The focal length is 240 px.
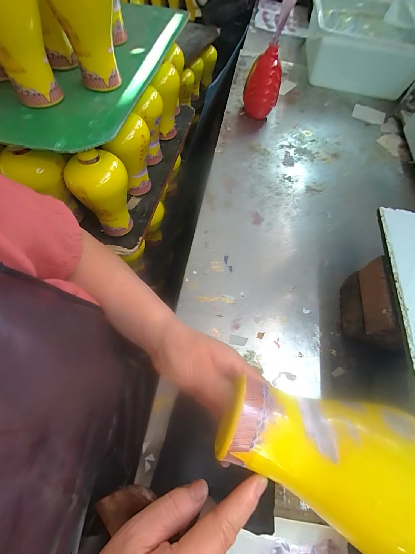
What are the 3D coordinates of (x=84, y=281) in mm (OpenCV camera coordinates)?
(-158, 6, 311)

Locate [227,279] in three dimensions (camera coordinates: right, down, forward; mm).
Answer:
(38, 4, 441)

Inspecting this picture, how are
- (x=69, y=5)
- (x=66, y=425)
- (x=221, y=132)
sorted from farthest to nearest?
(x=221, y=132), (x=69, y=5), (x=66, y=425)

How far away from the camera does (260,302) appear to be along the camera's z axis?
1.392 ft

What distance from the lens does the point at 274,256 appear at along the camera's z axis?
474mm

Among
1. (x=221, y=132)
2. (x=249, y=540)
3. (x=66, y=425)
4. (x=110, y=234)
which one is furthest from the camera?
(x=221, y=132)

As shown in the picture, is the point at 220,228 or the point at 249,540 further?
the point at 220,228

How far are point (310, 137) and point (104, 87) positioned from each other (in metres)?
0.53

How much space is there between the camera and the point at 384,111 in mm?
745

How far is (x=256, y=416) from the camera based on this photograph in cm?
18.0

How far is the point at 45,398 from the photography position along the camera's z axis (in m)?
0.19

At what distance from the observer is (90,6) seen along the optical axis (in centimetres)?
34.3

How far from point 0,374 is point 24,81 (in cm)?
43.6

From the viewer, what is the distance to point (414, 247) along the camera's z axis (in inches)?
13.81

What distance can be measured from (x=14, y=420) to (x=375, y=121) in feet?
3.36

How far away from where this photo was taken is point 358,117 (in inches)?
28.67

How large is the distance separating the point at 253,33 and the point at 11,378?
3.792 feet

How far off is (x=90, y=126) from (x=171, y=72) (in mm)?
338

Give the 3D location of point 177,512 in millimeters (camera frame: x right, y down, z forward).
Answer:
(-22, 174, 178)

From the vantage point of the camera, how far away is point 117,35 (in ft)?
1.65

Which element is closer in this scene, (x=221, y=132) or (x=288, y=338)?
(x=288, y=338)

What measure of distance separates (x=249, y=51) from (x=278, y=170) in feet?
1.77

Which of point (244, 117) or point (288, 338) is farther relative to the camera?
point (244, 117)
